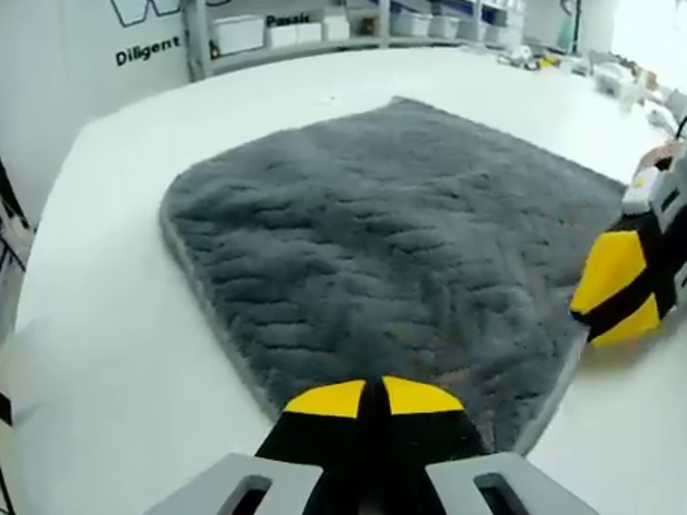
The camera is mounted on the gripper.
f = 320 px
- depth at pixel 125,148: 40 cm.
- camera depth of the grey towel near 392,255: 18 cm.
- pixel 186,15 camera depth: 169 cm.
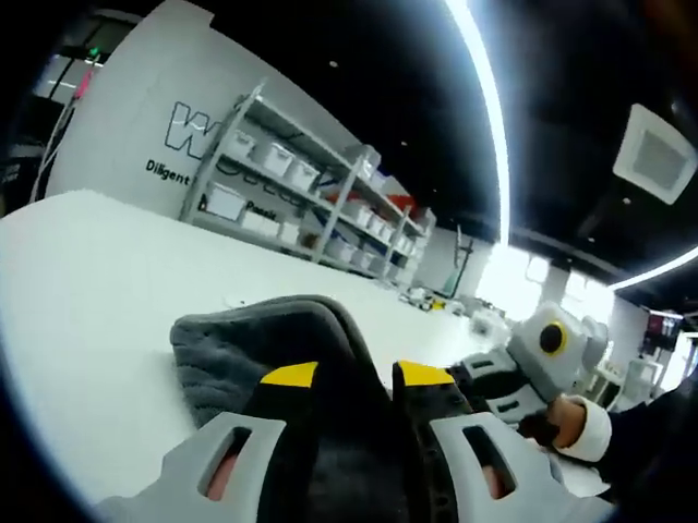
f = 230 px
- depth at pixel 424,256: 584 cm.
- camera depth of pixel 459,178: 350 cm.
- pixel 236,193 camera depth: 194 cm.
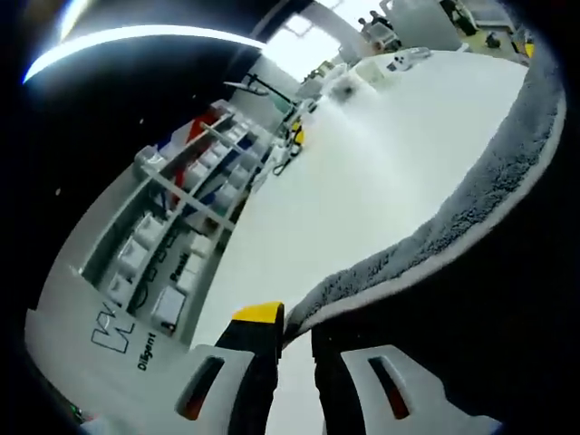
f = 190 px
- depth at the white worktop near 362,172: 31 cm.
- camera depth of pixel 383,235: 20 cm.
- pixel 424,130 camera depth: 22 cm.
